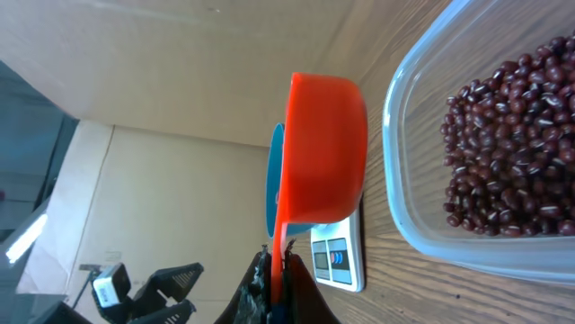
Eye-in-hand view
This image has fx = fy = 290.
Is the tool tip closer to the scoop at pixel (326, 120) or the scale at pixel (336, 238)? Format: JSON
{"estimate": "scoop"}
